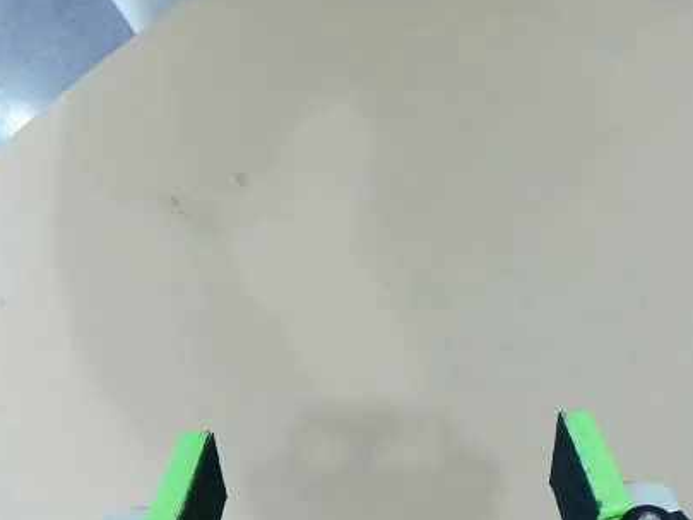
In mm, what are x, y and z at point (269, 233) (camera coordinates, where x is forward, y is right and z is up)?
(453, -57, 19)

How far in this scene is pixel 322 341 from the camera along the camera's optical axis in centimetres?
43.2

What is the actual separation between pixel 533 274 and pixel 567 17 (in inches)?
8.02

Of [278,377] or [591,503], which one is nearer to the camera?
[591,503]

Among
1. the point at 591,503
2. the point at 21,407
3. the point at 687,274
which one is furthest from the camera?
the point at 21,407

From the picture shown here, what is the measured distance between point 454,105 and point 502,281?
134 mm

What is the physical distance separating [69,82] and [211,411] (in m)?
1.430

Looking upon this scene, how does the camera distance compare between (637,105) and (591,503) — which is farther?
(637,105)

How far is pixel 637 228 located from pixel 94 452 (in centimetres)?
44.3

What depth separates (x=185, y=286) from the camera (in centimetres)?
45.9

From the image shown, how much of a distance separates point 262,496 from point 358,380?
0.362 ft

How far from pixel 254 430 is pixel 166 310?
113 millimetres

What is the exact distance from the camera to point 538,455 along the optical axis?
1.275ft

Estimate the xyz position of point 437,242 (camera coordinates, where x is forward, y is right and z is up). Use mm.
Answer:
(428, 63, 12)

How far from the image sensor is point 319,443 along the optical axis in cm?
41.9

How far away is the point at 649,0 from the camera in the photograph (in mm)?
425

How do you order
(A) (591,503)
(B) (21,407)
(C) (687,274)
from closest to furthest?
(A) (591,503)
(C) (687,274)
(B) (21,407)

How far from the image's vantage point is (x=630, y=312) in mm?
392

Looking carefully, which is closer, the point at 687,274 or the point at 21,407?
the point at 687,274

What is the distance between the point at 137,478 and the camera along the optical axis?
440 mm

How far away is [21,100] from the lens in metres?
1.577

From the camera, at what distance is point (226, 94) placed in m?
0.480

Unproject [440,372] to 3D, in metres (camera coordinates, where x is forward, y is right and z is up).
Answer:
(0.412, 0.064, -0.076)
